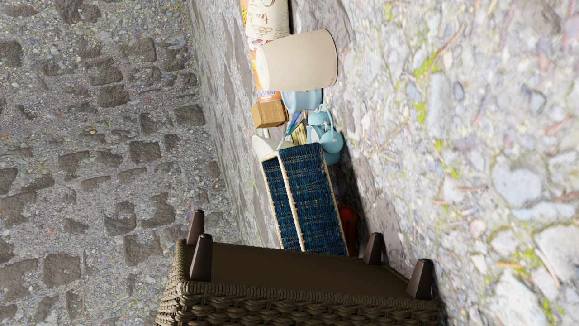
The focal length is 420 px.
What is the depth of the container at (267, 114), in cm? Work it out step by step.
Edge pixels: (251, 114), (287, 114)
Real size ≈ 8.3 cm
Apparent size = 287 - 251 = 36 px
Depth = focal length · real size / apparent size = 420 · 8.3 / 36 = 96.8 cm
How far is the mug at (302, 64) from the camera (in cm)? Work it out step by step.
Edge pixels: (255, 60), (338, 60)
Real size ≈ 12.4 cm
Apparent size = 338 - 255 = 83 px
Depth = focal length · real size / apparent size = 420 · 12.4 / 83 = 62.7 cm
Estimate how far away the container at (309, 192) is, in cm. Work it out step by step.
Edge pixels: (289, 147), (315, 253)
Real size ≈ 17.5 cm
Apparent size = √((315 - 289)² + (253 - 147)²) = 109 px
Depth = focal length · real size / apparent size = 420 · 17.5 / 109 = 67.4 cm
